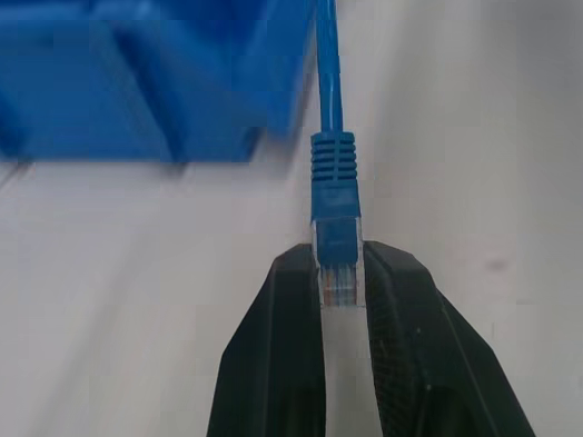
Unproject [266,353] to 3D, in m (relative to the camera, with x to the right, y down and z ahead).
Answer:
(-0.004, 0.020, 0.064)

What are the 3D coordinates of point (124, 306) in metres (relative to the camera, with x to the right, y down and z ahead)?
(-0.058, 0.031, 0.154)

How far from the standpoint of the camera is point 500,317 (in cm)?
12.8

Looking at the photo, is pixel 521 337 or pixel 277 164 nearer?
pixel 521 337

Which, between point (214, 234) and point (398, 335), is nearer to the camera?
point (398, 335)

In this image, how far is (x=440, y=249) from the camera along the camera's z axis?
0.144 metres

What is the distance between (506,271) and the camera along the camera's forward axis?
13.6 cm

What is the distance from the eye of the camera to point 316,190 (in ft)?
0.327

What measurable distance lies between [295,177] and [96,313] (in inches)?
3.48

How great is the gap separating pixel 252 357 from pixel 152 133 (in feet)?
0.431

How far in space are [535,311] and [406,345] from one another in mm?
86

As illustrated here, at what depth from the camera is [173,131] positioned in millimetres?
176

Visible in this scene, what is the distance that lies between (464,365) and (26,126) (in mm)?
197

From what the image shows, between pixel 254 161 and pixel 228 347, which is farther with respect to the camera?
pixel 254 161

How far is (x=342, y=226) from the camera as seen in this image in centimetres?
9.6

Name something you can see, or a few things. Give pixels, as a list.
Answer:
- blue cable [330, 148]

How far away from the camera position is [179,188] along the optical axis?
185mm

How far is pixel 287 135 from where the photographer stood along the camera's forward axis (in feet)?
0.575
